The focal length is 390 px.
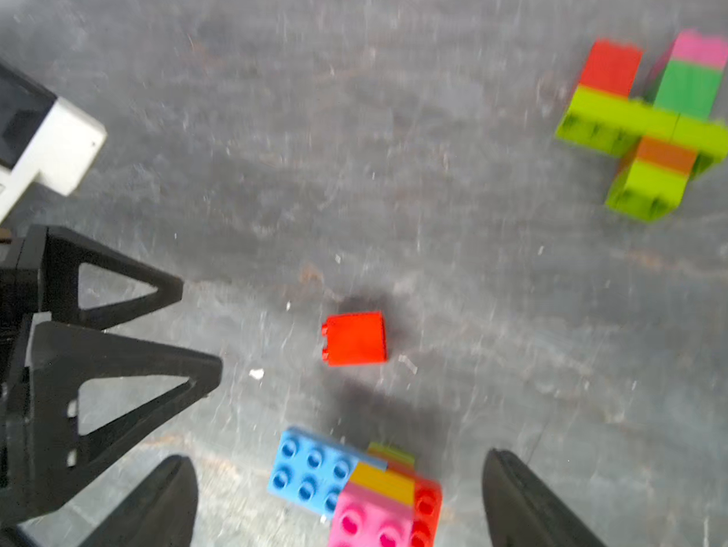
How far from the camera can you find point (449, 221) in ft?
1.00

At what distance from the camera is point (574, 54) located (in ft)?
1.04

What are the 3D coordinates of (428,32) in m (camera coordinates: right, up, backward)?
(0.057, 0.201, -0.341)

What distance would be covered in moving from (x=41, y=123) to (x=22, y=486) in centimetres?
12.4

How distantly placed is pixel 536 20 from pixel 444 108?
4.17 inches

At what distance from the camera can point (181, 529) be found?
88 millimetres

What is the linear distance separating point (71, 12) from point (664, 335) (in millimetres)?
639

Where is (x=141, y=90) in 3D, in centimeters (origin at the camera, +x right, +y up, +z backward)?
(-23.0, 17.5, -37.5)

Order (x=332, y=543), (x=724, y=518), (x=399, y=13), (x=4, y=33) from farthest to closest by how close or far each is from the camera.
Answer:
(x=4, y=33), (x=399, y=13), (x=724, y=518), (x=332, y=543)

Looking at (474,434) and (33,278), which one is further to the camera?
(474,434)

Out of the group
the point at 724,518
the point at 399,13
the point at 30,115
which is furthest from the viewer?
the point at 399,13

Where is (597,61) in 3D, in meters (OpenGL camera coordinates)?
(0.166, 0.142, -0.281)

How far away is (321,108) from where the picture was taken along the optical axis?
1.119 feet

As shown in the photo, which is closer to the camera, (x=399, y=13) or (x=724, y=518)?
(x=724, y=518)

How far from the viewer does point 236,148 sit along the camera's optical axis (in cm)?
34.5

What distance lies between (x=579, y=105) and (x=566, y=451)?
217 mm

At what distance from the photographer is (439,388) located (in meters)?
0.28

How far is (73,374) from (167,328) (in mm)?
197

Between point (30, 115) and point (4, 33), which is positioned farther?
point (4, 33)

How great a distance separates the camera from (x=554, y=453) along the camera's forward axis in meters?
0.27

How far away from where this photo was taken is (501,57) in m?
0.33

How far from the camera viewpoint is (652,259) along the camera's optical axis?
0.924 ft

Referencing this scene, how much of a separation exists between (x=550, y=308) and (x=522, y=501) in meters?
0.23
